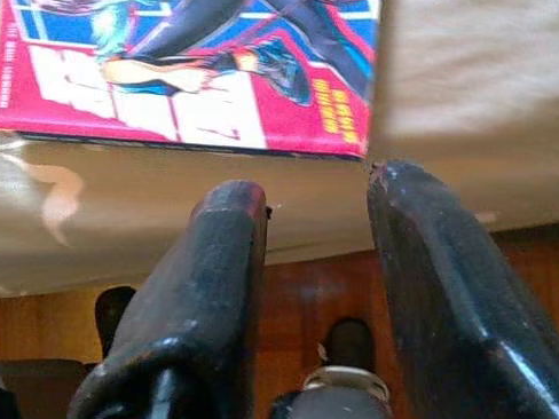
The surface at 155,12 and the surface at 407,110 sit about 14.6 cm from each other.
The range from the camera to the surface at 415,167 is 8.6 cm.
In camera coordinates, the surface at 408,132 has a depth of 23.7 cm.
